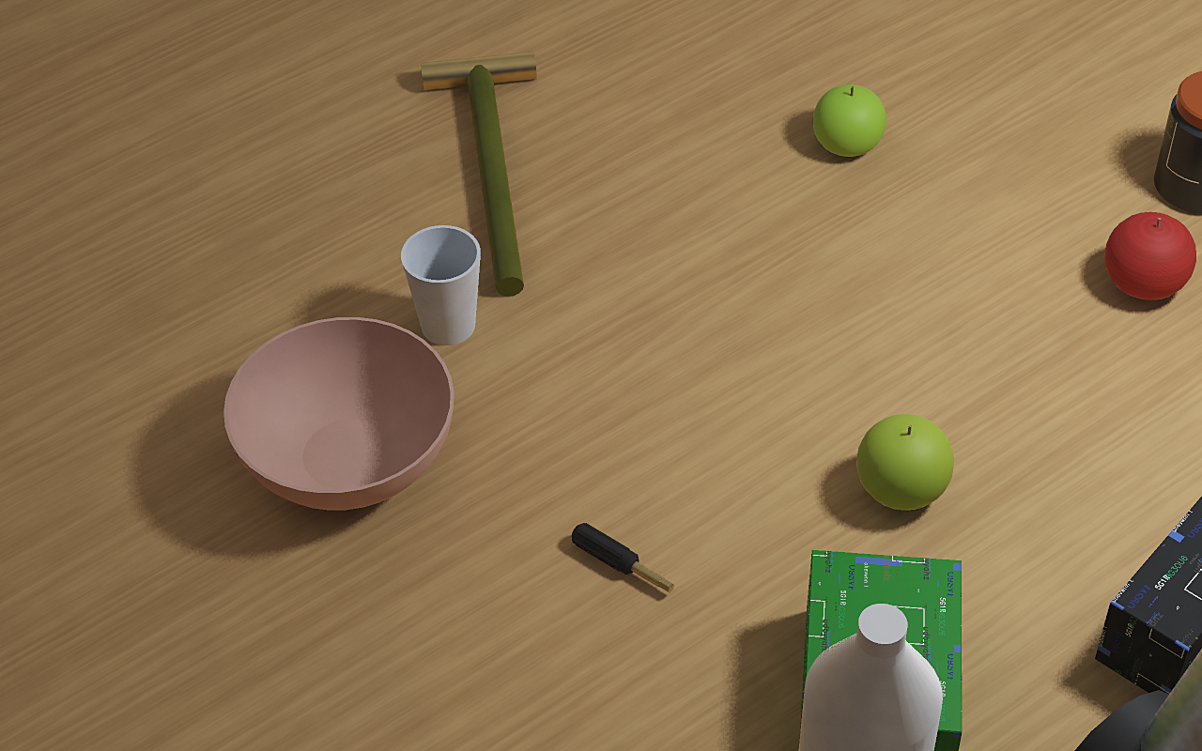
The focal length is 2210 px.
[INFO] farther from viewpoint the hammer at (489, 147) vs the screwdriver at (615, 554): the hammer
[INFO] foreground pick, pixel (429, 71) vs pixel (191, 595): pixel (191, 595)
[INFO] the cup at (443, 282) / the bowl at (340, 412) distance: 0.14m
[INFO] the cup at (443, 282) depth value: 1.85m
